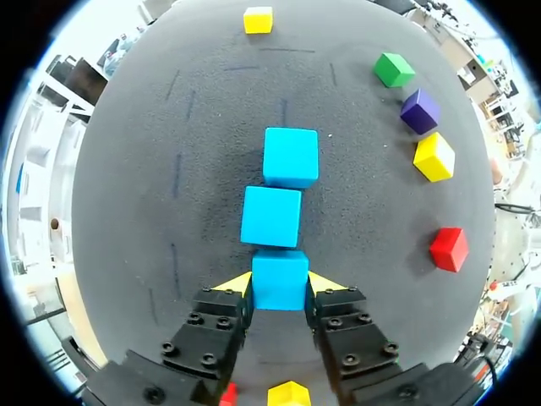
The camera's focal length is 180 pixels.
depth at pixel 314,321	3 inches.
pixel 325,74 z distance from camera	5 inches.
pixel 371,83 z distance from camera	5 inches.
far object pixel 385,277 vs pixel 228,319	Pixel 385,277.
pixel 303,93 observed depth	5 inches.
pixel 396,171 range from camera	5 inches.
